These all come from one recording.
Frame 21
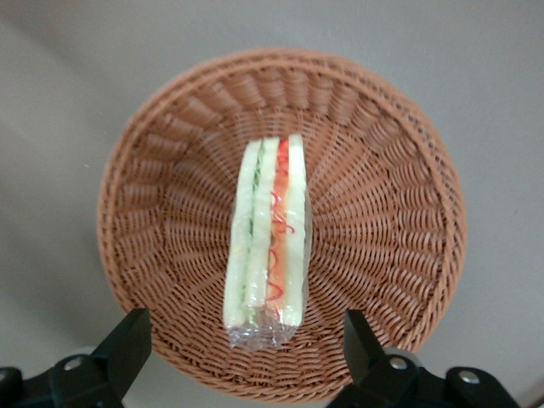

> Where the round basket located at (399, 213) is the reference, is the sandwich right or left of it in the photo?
Left.
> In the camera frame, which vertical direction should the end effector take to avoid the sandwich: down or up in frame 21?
Down.
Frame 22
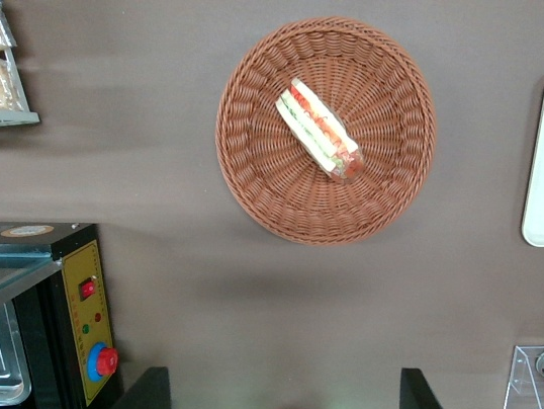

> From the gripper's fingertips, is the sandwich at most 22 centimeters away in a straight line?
No.
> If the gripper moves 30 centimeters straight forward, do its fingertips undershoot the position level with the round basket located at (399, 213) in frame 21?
No.
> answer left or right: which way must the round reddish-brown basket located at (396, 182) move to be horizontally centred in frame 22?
Left.
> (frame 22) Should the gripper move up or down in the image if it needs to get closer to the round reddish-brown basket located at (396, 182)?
Up.
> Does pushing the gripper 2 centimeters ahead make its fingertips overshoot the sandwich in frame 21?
No.
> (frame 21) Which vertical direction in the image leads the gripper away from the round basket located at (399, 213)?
Down.
